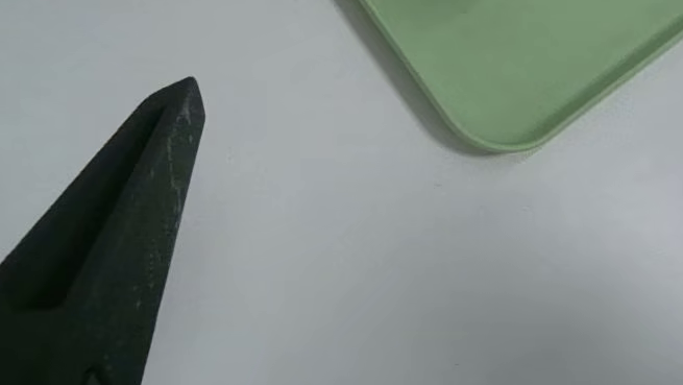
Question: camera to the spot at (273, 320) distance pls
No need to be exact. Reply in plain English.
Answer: Close to 29 cm.

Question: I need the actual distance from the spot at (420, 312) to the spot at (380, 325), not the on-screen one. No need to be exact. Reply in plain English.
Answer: Estimated: 2 cm.

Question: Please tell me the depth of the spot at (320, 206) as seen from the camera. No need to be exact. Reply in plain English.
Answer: Roughly 29 cm from the viewpoint.

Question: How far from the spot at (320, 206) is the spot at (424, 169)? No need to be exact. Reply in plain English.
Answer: 5 cm or so.

